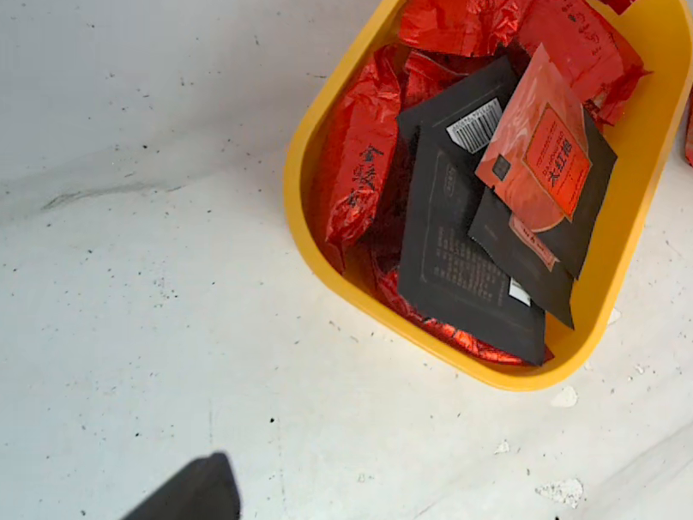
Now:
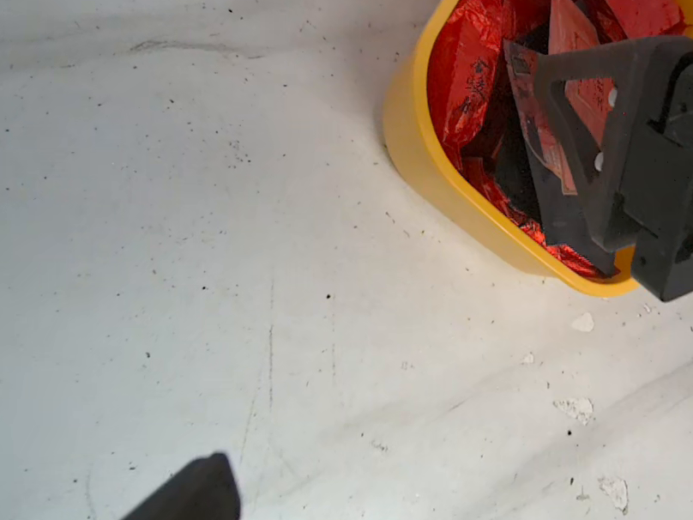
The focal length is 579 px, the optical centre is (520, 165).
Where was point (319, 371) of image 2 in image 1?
[267, 500]
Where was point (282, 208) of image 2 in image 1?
[215, 338]
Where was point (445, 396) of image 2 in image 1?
[410, 503]
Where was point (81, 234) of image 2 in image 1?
[5, 403]
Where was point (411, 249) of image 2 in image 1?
[360, 355]
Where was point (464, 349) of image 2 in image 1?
[428, 450]
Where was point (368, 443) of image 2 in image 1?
out of view
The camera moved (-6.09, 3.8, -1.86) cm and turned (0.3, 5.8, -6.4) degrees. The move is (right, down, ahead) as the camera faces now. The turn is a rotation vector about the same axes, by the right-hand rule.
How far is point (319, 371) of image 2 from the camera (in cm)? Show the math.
In image 1: (267, 500)
Lens distortion: small, but non-square pixels can throw off triangulation
Estimated depth ≈ 25.8 cm
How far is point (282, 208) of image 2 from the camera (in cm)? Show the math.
In image 1: (215, 338)
Lens distortion: small, but non-square pixels can throw off triangulation
Estimated depth ≈ 25.8 cm
